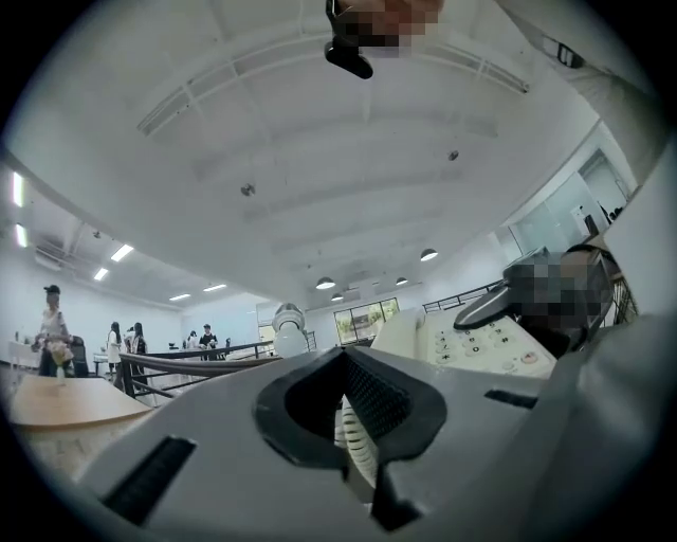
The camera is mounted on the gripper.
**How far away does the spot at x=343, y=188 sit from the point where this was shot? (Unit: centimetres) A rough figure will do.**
Approximately 319 cm

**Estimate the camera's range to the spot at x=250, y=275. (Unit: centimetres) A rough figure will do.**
Approximately 356 cm

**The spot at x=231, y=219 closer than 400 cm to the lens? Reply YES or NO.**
YES

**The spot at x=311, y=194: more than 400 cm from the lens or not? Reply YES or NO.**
NO

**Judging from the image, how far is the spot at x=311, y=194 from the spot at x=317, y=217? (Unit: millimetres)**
Approximately 714 mm

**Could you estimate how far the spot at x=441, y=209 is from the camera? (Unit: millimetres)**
Approximately 4195 mm

